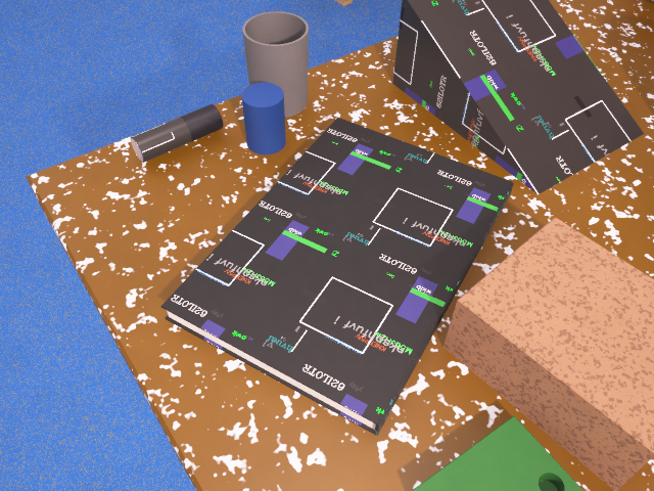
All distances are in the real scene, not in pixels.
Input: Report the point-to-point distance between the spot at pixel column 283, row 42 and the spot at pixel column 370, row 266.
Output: 22.7 cm
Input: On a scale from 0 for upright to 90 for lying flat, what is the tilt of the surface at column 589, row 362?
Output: 90 degrees
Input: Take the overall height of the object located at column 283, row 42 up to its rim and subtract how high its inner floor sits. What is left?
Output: 6.6 cm
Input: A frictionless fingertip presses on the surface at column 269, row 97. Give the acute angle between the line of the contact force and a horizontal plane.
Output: 90 degrees
